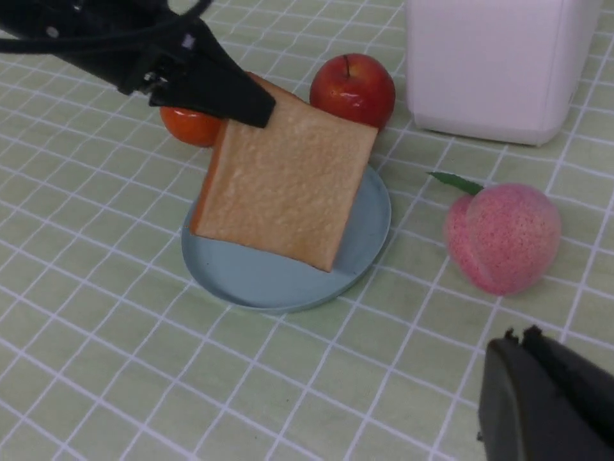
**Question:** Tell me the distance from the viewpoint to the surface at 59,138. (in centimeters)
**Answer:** 69.1 centimeters

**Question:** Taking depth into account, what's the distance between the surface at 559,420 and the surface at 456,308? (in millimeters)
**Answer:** 363 millimeters

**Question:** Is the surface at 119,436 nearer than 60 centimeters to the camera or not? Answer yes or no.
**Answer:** yes

